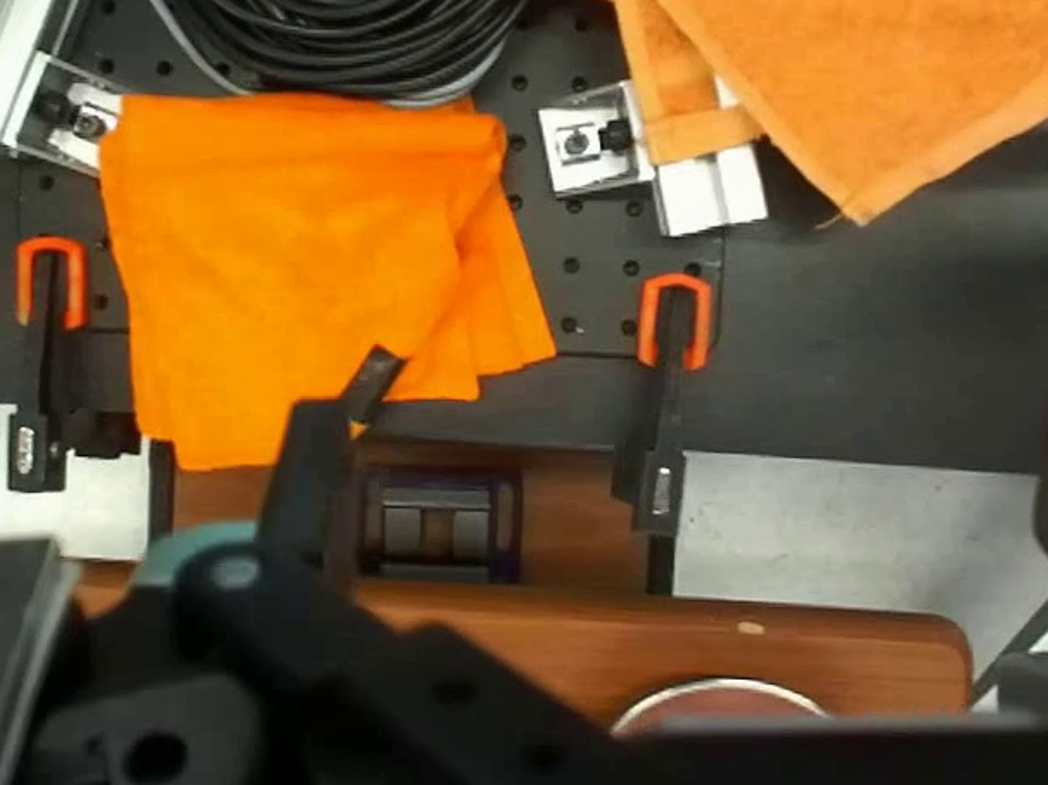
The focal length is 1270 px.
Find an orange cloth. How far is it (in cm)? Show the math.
Position in the image: (310, 222)
Edges: (127, 291), (517, 230)
Apparent size = sqrt((517 - 127)^2 + (291 - 230)^2) = 395 px
Actual size: about 16.5 cm
Distance from the camera = focal length * actual size / apparent size = 1270 * 16.5 / 395 = 53.1 cm
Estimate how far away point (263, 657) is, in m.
0.103
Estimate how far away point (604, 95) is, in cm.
50.3
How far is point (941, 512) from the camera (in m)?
1.316
